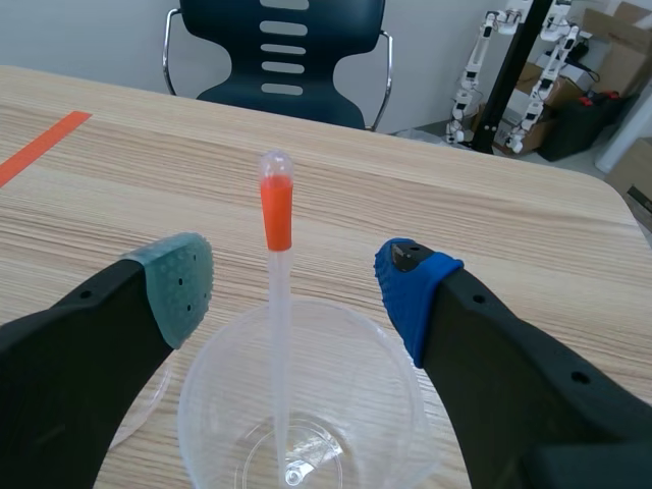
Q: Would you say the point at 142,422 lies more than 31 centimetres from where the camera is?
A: No.
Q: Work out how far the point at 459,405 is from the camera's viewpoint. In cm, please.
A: 9.8 centimetres.
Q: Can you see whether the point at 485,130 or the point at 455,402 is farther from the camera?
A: The point at 485,130.
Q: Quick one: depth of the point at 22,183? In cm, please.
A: 30.9 centimetres.
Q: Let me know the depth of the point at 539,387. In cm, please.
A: 6.9 centimetres.
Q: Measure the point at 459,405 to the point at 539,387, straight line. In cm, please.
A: 3.3 centimetres.
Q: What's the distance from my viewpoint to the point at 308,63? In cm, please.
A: 99.5 centimetres.
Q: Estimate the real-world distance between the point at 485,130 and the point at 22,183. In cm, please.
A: 158.1 centimetres.
